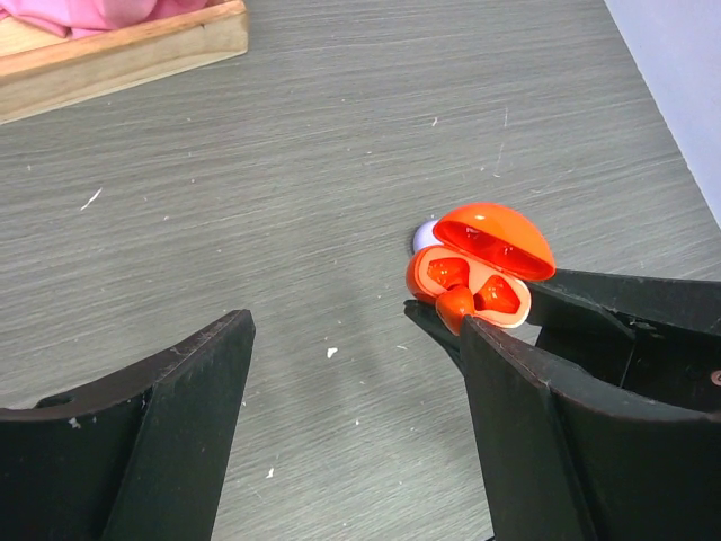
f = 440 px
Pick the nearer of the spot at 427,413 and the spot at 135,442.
The spot at 135,442.
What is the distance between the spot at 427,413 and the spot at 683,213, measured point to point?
0.415 meters.
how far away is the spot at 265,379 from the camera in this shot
0.363 meters.
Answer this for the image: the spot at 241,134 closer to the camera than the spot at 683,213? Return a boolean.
True
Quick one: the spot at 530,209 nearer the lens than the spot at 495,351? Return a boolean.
False
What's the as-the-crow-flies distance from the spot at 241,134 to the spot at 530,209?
0.309 meters.
